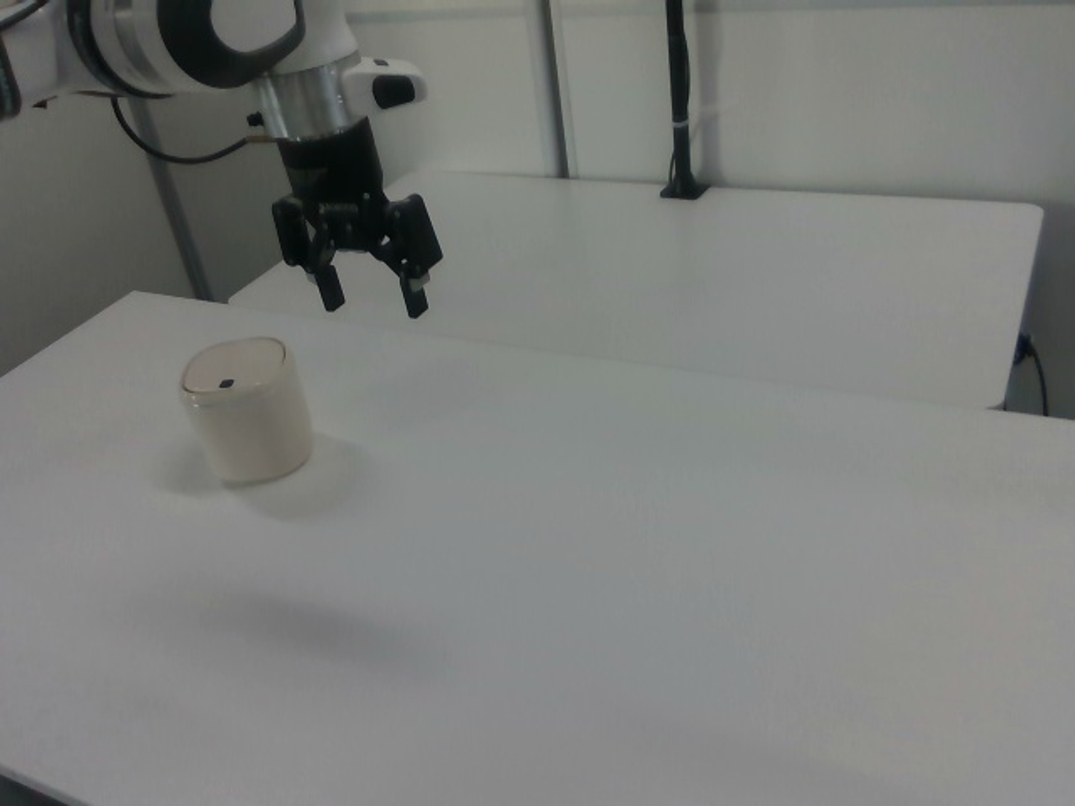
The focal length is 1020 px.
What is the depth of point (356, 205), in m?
0.824
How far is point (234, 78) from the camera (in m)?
0.689
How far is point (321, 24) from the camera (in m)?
0.744
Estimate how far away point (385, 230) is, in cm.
84.6
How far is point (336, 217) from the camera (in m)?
0.841
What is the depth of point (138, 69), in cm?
68.5
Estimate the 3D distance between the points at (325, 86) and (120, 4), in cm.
15.0
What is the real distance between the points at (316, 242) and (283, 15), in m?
0.209
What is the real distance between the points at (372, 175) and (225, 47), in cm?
17.1
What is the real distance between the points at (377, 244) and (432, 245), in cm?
4.5
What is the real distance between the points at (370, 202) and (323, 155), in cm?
5.4
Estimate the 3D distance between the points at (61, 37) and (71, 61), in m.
0.016
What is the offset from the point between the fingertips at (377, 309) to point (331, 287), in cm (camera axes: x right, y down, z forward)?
-4.2, -2.0, 1.0
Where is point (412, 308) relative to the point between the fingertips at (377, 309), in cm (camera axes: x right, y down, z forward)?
3.5, 0.2, -3.7
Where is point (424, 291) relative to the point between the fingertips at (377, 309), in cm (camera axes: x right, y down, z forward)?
4.5, -1.2, -3.7
